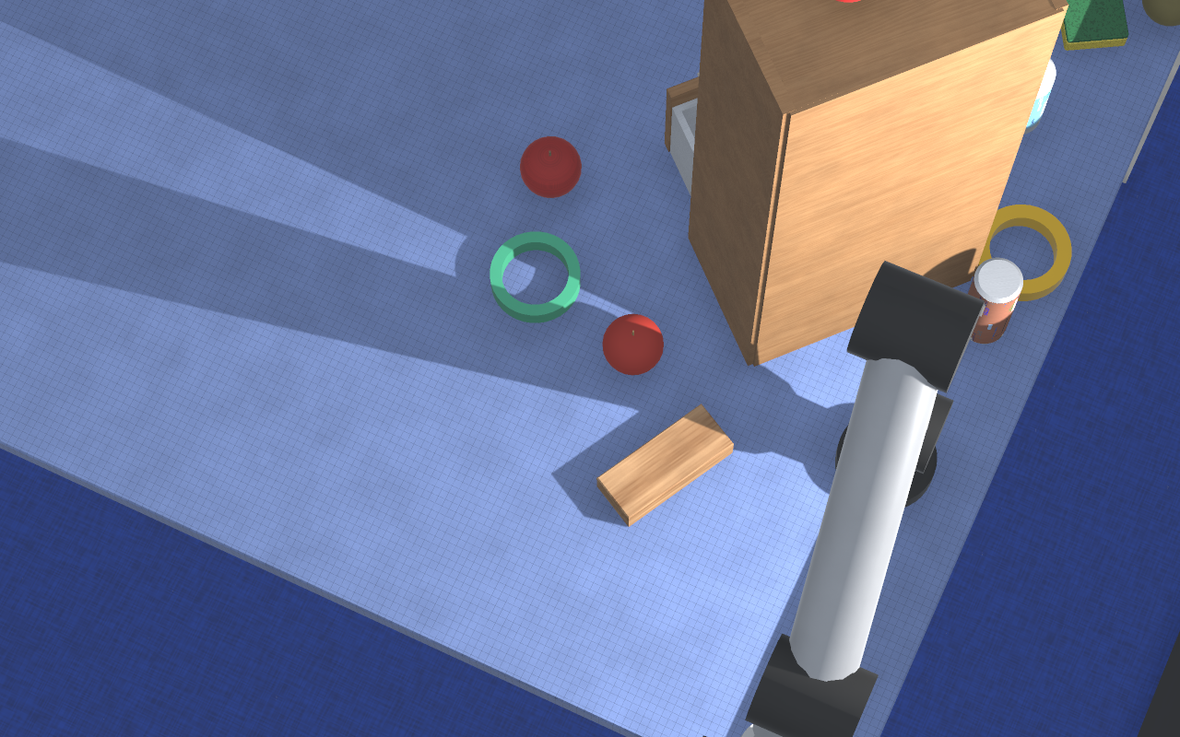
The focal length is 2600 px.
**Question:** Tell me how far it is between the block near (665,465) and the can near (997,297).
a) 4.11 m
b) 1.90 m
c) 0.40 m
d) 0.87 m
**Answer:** c

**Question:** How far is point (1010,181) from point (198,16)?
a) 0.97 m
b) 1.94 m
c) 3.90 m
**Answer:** a

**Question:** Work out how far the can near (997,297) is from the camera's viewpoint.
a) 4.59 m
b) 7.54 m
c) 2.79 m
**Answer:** c

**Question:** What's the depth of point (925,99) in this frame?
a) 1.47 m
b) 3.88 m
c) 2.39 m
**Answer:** c

